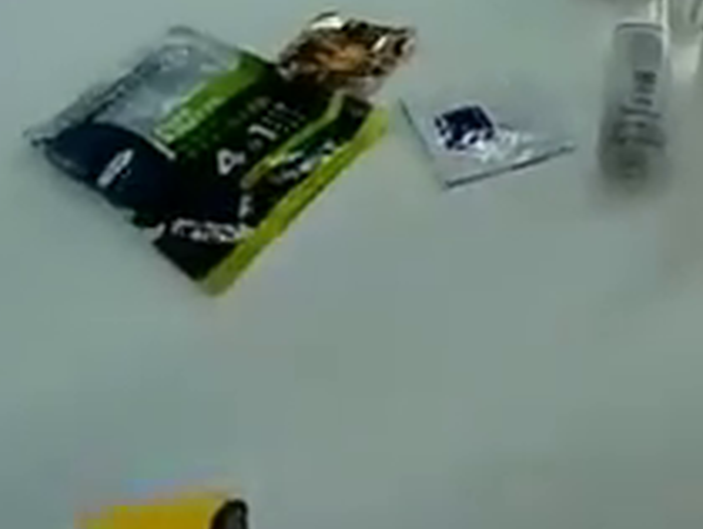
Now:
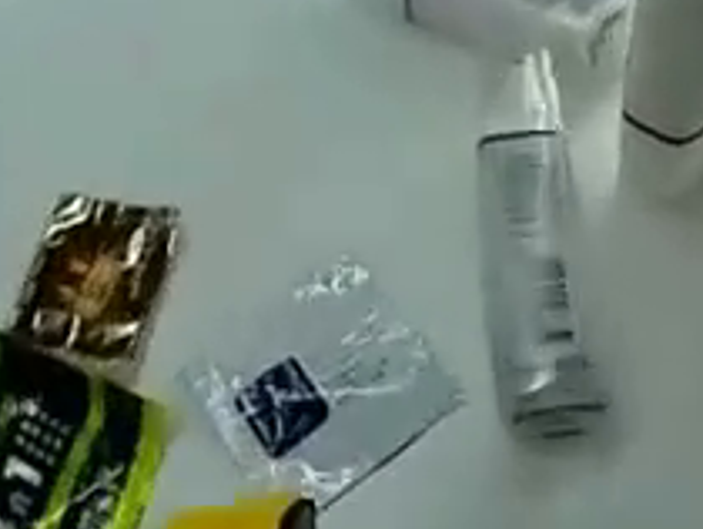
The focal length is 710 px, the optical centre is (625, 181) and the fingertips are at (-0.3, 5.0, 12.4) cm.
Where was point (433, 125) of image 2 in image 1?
[585, 32]
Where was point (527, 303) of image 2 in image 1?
[625, 90]
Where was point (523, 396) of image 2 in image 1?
[615, 136]
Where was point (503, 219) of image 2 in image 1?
[620, 64]
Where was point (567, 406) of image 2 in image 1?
[639, 140]
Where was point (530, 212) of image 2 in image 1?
[637, 57]
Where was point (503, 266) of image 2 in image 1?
[615, 85]
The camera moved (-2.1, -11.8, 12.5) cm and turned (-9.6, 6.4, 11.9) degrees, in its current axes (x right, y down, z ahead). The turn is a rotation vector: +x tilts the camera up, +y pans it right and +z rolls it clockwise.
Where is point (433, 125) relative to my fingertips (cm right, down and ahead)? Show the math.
Same point in image 1: (585, 32)
Lens distortion: small
Corrected for the turn = (585, 32) rotated by (9.6, -6.4, -11.9) degrees = (456, -80)
Shift in y = -80 - 125 = -205 px
Pixels from centre = -80 - 181 = -261 px
Depth = (focal length · move down - pixels from centre · move ahead) / shift = (710 · (-11.8) - (-261) · 12.5) / (-205) = (-8378 - (-3262.5)) / (-205) = -5115.5 / (-205) = 25.0 cm
Right of the camera = (x - centre x) · depth / focal length = (433 - 625) · 25.0 / 710 = -6.8 cm
Down from the camera = (y - centre y) · depth / focal length = (125 - 181) · 25.0 / 710 = -2.0 cm
From the fingertips = (right, down, depth) - fingertips = (-6.8, -2.0, 25.0) - (-0.3, 5.0, 12.4) = (-6.5, -7.0, 12.6) cm
If I closed now, would that point be between the fingertips? no
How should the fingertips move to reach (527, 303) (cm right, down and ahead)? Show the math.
Same point in image 1: (625, 90)
Lens distortion: small
Corrected for the turn = (625, 90) rotated by (9.6, -6.4, -11.9) degrees = (512, -25)
Shift in y = -25 - 303 = -328 px
Pixels from centre = -25 - 181 = -206 px
Depth = (focal length · move down - pixels from centre · move ahead) / shift = (710 · (-11.8) - (-206) · 12.5) / (-328) = (-8378 - (-2575)) / (-328) = -5803 / (-328) = 17.7 cm
Right of the camera = (x - centre x) · depth / focal length = (527 - 625) · 17.7 / 710 = -2.4 cm
Down from the camera = (y - centre y) · depth / focal length = (303 - 181) · 17.7 / 710 = 3.0 cm
From the fingertips = (right, down, depth) - fingertips = (-2.4, 3.0, 17.7) - (-0.3, 5.0, 12.4) = (-2.1, -2.0, 5.3) cm
If I closed now, would that point be between the fingertips? no
